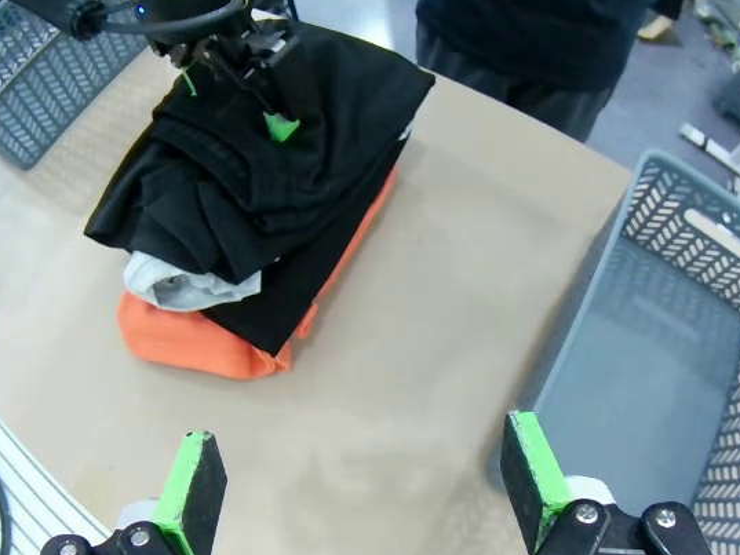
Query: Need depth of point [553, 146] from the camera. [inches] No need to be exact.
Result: 20 in
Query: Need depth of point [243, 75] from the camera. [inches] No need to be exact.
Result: 12 in
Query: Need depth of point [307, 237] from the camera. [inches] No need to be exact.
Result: 15 in
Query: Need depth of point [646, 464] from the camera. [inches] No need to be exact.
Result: 15 in
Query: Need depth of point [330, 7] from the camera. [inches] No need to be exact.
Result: 74 in
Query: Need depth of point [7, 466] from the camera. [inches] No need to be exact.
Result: 15 in
